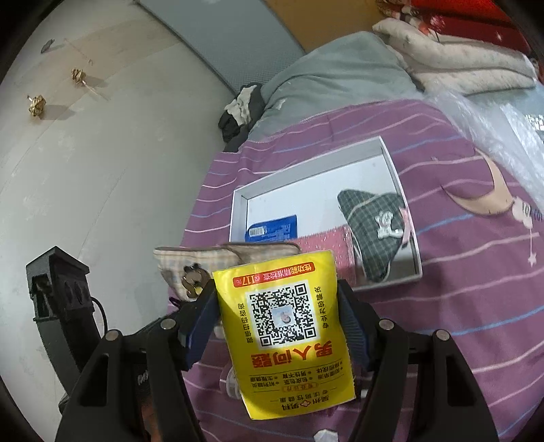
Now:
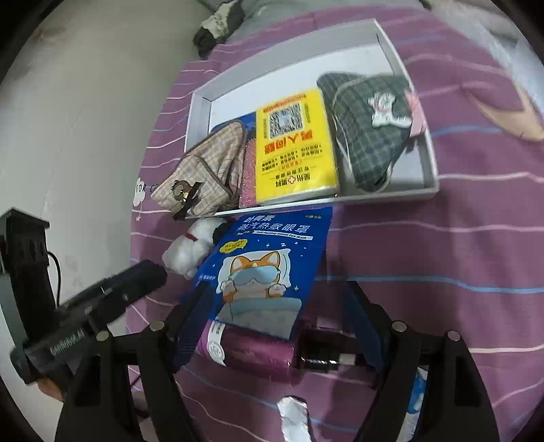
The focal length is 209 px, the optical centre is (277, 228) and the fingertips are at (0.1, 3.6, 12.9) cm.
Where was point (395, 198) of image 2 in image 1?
[393, 284]
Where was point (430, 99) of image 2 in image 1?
[419, 202]
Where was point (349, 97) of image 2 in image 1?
[362, 215]
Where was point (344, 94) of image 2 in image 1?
[359, 212]
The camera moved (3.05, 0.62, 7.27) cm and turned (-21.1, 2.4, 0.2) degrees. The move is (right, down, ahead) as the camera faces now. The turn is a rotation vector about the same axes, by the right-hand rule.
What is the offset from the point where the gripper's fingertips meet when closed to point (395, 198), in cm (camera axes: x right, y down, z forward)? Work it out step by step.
Same point in image 1: (393, 284)
Lens distortion: too large to triangulate
Depth: about 12.8 cm
Right of the camera: about 8.3 cm
Down from the camera: about -2.1 cm
Offset = (right, down, depth) - fingertips = (8.3, -2.1, 12.8) - (0.1, 3.6, 12.9) = (8.2, -5.7, -0.1) cm
Between the fingers? no
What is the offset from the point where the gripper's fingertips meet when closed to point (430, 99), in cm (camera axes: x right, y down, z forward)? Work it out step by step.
Same point in image 1: (419, 202)
Lens distortion: too large to triangulate
Depth: about 11.9 cm
Right of the camera: about 13.6 cm
Down from the camera: about -11.4 cm
Offset = (right, down, depth) - fingertips = (13.6, -11.4, 11.9) - (0.1, 3.6, 12.9) = (13.5, -15.0, -1.0) cm
Between the fingers? no
